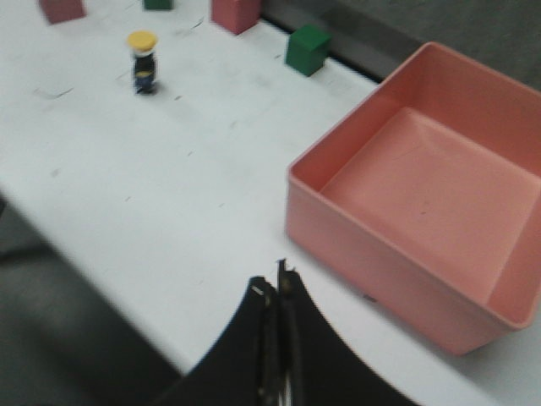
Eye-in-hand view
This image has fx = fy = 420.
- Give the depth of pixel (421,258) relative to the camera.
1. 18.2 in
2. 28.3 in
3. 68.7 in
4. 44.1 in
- 1
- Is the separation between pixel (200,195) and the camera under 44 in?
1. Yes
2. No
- 1
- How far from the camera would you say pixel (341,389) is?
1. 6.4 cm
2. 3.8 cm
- 1
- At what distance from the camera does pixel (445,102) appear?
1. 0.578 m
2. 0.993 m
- 1
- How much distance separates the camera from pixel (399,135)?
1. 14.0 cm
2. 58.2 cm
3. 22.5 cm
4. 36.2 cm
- 2
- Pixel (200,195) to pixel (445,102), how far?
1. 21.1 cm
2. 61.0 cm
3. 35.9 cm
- 3
